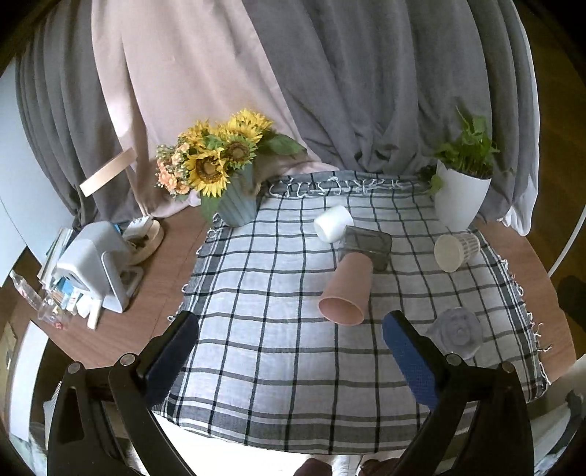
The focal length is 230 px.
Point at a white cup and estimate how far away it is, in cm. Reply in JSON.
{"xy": [330, 225], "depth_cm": 44.1}
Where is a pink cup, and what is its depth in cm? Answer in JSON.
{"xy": [338, 306], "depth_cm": 34.7}
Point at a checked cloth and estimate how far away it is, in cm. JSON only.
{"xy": [271, 375], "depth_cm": 29.8}
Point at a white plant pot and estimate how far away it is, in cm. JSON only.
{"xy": [458, 200], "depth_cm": 38.4}
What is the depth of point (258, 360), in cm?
31.9
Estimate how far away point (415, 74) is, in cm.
32.6
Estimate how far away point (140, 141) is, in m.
0.539
